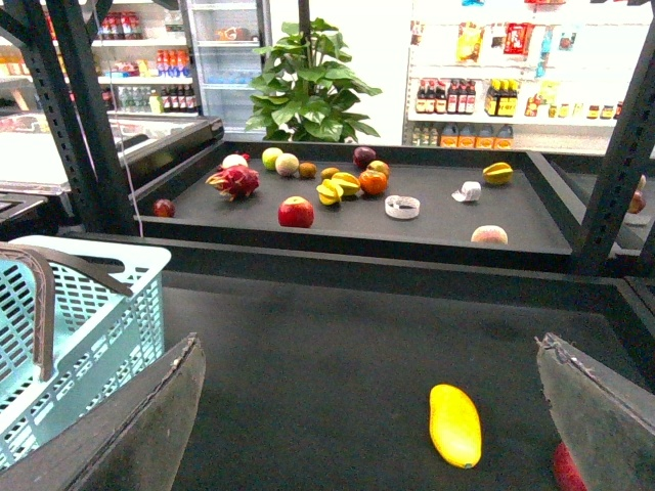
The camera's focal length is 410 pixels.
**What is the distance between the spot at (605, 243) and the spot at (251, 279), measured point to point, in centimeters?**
roughly 69.0 centimeters

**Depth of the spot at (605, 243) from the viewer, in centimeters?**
roughly 73.8 centimeters

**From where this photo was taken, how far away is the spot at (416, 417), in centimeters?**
roughly 57.9 centimeters

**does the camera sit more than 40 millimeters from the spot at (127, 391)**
yes

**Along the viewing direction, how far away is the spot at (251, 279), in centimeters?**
roughly 87.8 centimeters

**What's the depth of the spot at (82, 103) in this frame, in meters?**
roughly 0.838 meters

